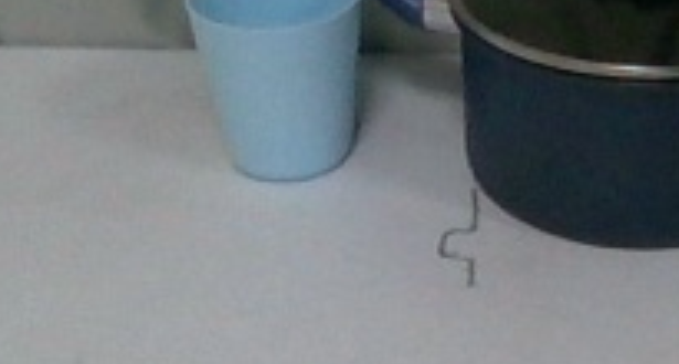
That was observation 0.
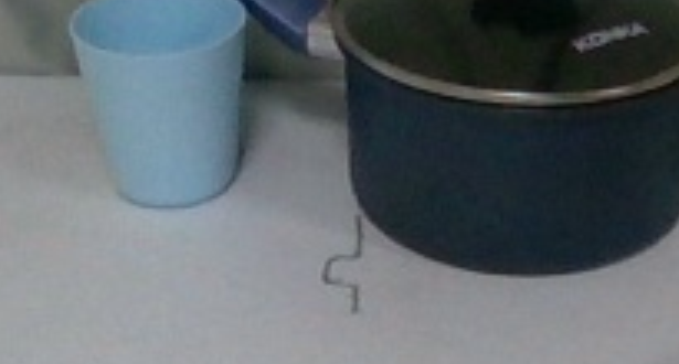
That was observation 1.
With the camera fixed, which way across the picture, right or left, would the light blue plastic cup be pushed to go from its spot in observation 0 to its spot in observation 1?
Left.

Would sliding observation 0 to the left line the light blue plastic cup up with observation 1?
Yes.

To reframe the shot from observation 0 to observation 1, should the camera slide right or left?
Right.

